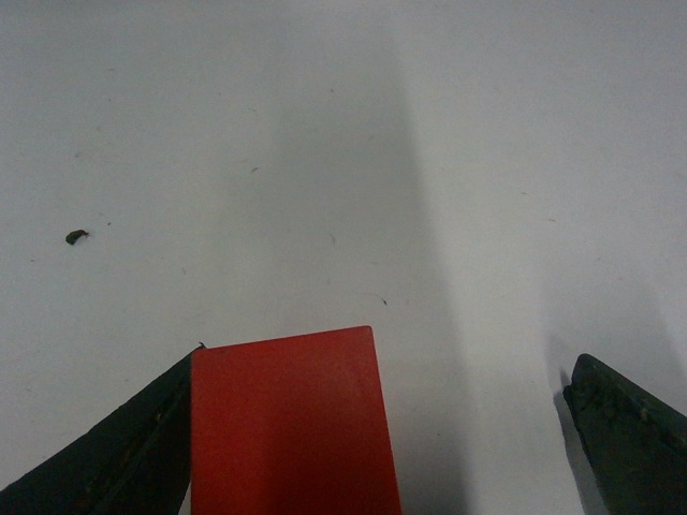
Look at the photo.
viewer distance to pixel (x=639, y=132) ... 13.9 cm
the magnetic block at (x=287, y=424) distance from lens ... 7.3 cm
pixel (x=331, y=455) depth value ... 7.0 cm
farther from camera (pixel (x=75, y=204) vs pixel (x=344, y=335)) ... Pixel (x=75, y=204)
